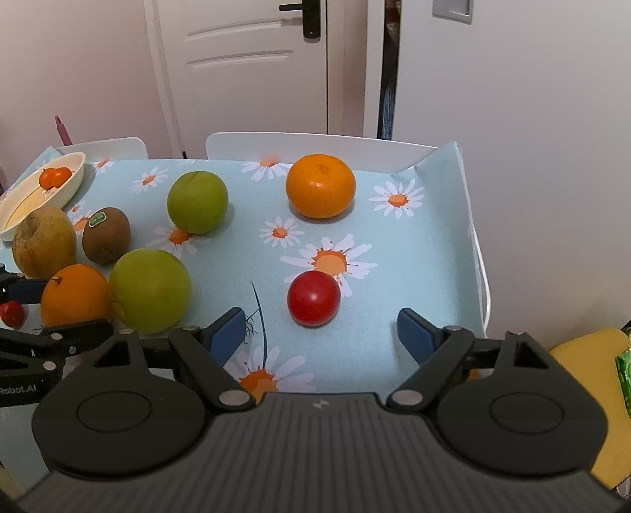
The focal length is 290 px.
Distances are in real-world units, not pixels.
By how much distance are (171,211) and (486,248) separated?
455 millimetres

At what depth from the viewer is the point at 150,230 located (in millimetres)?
244

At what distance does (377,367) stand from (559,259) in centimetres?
48.5

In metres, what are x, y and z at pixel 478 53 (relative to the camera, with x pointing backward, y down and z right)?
(-0.245, -0.213, 0.179)

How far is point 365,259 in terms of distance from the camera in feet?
0.71

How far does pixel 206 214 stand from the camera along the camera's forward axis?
217 mm

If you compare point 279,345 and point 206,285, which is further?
point 206,285

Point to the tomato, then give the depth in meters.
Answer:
[314, 298], 0.164 meters

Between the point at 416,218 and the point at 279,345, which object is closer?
the point at 279,345

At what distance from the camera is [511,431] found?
39 mm

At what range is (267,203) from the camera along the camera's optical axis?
0.27 meters

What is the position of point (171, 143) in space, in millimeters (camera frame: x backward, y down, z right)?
(-1338, -517, -775)

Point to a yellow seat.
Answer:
(588, 375)

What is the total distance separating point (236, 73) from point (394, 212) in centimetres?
113.0

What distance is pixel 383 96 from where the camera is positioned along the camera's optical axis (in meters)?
0.31

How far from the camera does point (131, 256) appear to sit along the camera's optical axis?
0.493ft

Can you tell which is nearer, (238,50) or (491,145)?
(491,145)

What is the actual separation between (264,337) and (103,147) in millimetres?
404

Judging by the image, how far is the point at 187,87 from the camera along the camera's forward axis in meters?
1.12
